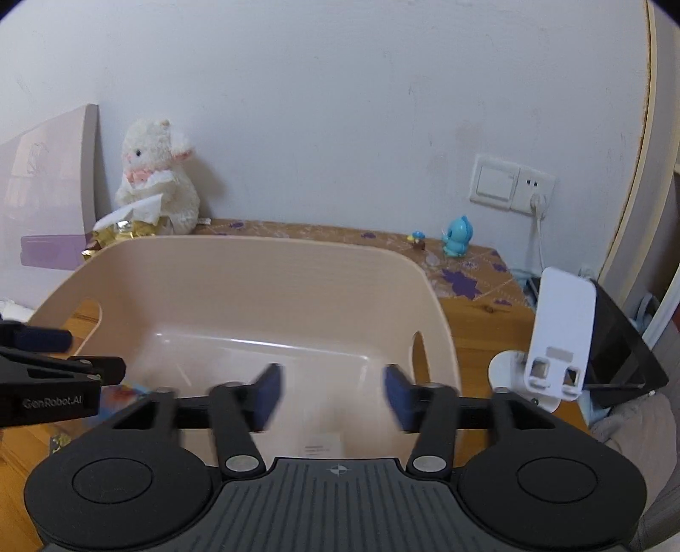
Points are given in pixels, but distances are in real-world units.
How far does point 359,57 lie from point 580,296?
1.552 ft

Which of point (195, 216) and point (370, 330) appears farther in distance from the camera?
point (195, 216)

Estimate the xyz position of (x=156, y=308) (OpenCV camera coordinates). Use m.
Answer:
(-0.199, 0.011, 0.303)

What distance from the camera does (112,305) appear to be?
0.854 ft

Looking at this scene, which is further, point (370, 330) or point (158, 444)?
point (370, 330)

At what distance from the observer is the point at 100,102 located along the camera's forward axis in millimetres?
443

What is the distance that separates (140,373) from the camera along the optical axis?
272mm

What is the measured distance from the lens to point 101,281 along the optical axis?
0.242m

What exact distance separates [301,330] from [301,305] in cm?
2.9

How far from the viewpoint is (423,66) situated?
409 millimetres

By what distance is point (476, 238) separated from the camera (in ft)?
1.889

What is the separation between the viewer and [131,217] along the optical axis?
15.53 inches

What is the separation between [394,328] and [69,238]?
2.422 ft

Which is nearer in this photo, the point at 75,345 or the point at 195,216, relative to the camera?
the point at 75,345

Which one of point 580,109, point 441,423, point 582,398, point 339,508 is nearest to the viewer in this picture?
point 339,508

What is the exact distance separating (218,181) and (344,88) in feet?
0.966

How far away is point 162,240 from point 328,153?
354mm

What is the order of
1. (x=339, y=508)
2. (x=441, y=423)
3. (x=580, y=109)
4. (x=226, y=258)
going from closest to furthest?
(x=339, y=508) → (x=441, y=423) → (x=226, y=258) → (x=580, y=109)

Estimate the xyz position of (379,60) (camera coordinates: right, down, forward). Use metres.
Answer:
(0.065, -0.390, 0.411)

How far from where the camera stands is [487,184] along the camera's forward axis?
1.669 ft

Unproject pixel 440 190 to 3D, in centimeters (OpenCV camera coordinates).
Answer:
(18.3, -19.6, 53.2)

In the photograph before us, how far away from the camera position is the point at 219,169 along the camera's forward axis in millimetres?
544

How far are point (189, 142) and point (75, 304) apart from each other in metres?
0.347
